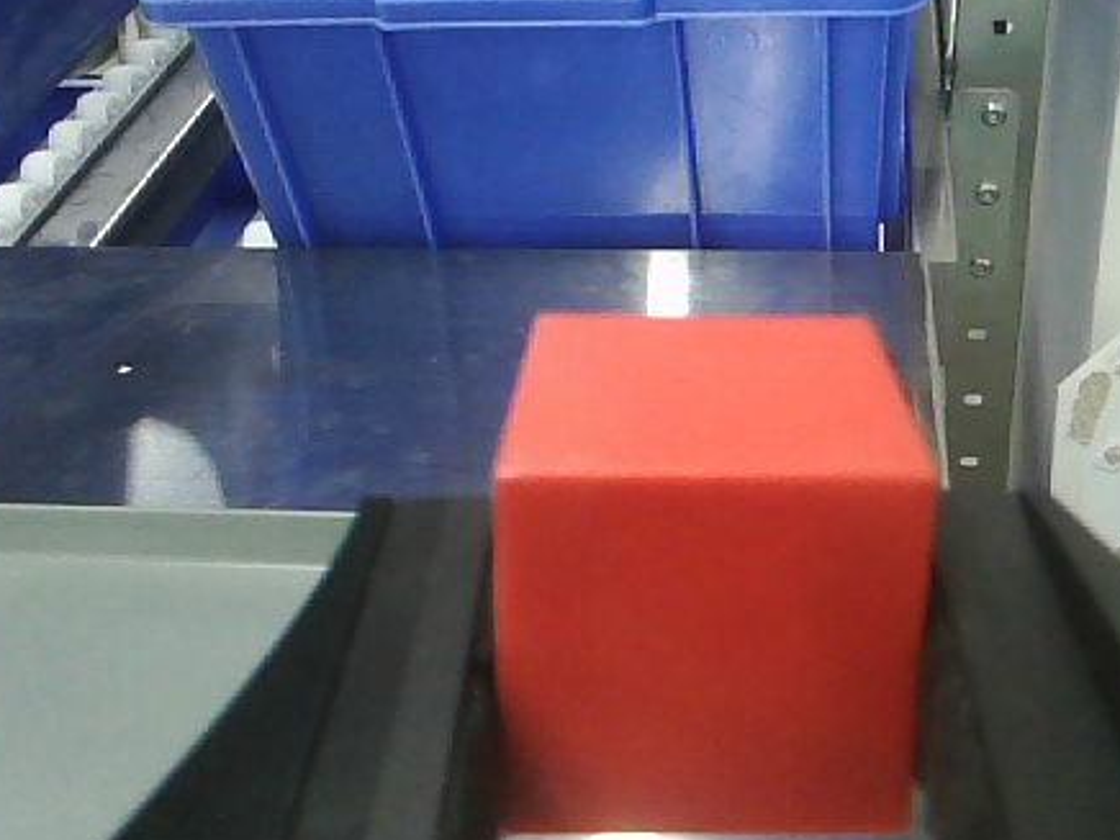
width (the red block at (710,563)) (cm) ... 3
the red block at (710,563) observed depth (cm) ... 9
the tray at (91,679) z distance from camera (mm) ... 382
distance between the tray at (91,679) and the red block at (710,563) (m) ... 0.36
